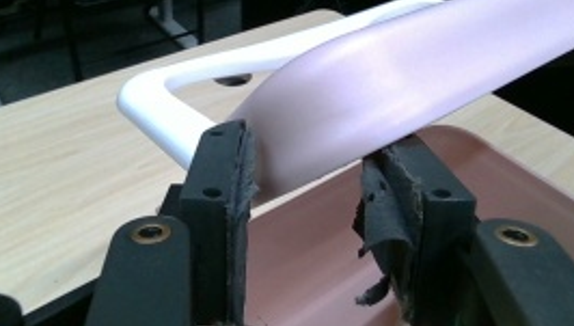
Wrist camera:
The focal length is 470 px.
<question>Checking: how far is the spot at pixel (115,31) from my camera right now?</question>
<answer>186.2 cm</answer>
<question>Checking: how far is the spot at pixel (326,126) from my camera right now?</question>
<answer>9.5 cm</answer>
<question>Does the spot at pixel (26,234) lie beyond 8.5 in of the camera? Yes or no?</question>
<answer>Yes</answer>
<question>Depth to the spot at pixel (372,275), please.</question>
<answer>37.0 cm</answer>
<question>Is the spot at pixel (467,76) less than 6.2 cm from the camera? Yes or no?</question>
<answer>No</answer>
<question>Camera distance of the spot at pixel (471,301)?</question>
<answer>7.3 cm</answer>
